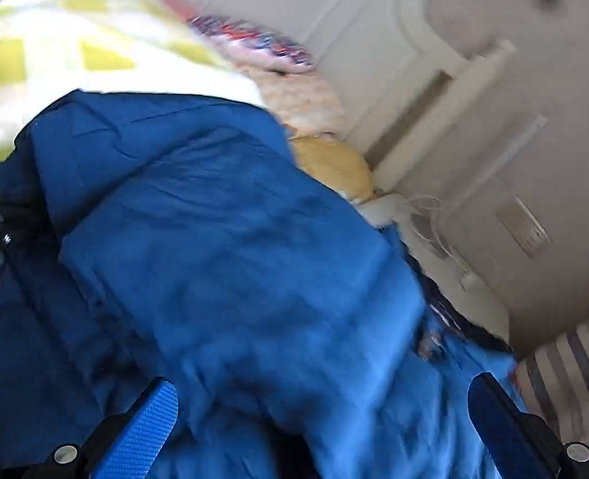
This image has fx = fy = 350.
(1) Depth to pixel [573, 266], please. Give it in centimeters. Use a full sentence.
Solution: The estimated depth of pixel [573, 266] from the camera is 75.1 cm.
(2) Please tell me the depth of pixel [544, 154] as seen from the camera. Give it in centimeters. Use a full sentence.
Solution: From where the picture was taken, pixel [544, 154] is about 73.9 cm away.
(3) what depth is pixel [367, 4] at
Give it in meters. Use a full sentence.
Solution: Pixel [367, 4] has a depth from the camera of 0.843 m.
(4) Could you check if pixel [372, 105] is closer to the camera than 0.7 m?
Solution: No
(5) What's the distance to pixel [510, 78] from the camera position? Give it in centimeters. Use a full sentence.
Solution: The range from the camera to pixel [510, 78] is 73.5 cm.
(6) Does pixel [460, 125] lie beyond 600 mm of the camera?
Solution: Yes
